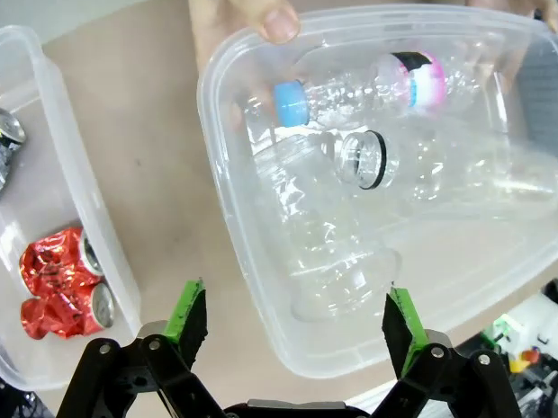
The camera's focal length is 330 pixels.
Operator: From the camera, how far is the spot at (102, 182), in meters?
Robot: 0.314 m.
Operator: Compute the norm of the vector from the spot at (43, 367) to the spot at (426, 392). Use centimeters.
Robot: 49.4 cm.
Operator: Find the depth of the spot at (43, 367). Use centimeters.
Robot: 34.0 cm.
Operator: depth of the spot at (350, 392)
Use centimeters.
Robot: 44.1 cm.
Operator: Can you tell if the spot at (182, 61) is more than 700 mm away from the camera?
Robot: Nope.
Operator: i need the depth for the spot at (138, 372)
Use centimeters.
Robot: 9.2 cm.
